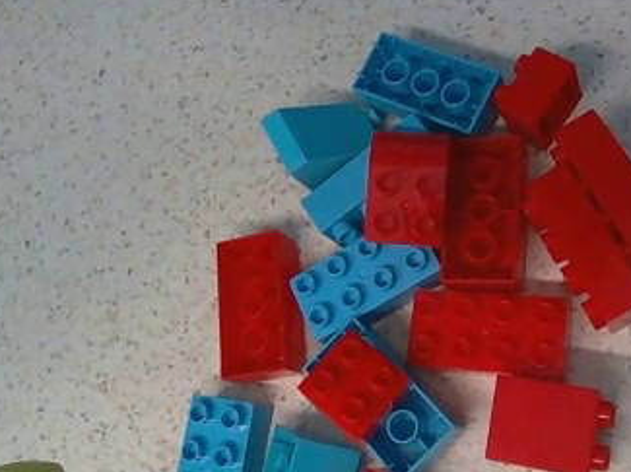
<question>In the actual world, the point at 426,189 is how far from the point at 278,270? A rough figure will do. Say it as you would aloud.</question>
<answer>three inches</answer>
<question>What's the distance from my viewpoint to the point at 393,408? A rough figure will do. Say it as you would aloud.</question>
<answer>twelve inches</answer>
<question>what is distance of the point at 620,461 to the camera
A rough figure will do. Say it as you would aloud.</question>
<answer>eleven inches</answer>
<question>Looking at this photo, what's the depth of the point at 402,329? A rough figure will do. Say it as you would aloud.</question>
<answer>thirteen inches</answer>
